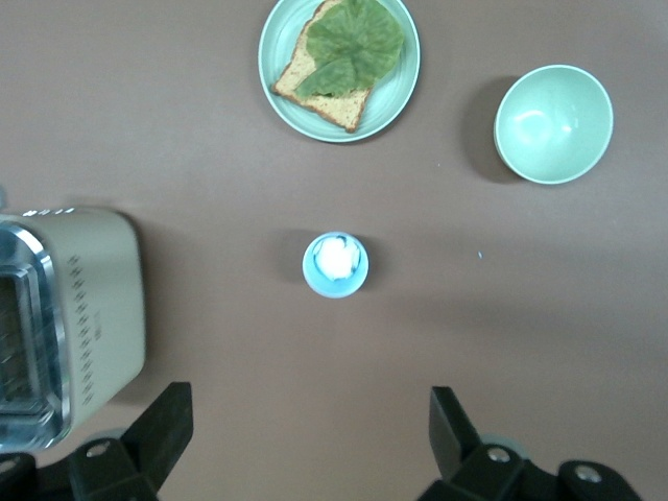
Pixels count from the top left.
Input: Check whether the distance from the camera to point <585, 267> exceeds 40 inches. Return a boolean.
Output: False
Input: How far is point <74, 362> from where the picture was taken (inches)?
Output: 16.8 inches
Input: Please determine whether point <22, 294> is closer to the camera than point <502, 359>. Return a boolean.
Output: True
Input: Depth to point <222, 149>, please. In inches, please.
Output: 21.4 inches
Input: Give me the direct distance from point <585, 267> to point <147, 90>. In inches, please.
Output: 25.1 inches
